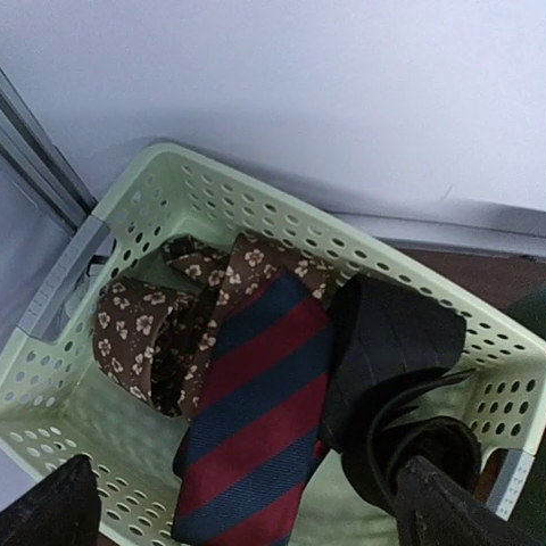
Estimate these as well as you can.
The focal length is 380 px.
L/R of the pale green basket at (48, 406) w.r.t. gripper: Left
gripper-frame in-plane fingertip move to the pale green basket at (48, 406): Left by 141 millimeters / down by 91 millimeters
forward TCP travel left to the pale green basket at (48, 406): 117 millimeters
